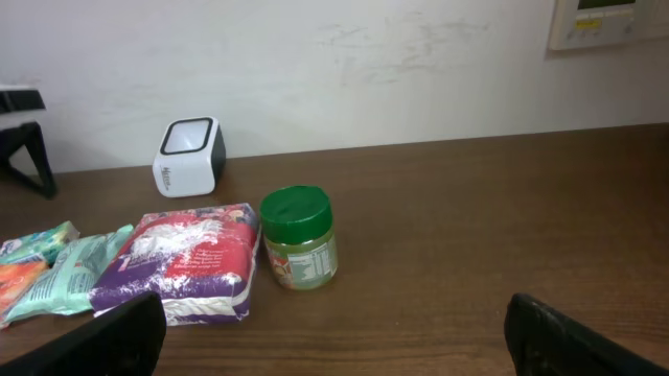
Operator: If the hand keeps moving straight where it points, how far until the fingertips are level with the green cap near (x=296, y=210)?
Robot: 0.196 m
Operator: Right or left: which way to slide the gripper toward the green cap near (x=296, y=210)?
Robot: left
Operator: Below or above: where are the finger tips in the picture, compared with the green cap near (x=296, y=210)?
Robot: below
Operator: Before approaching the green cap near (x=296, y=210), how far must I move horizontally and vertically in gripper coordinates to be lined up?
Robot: left: 0.033 m / down: 0.074 m
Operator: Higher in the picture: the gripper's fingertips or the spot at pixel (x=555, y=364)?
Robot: the gripper's fingertips
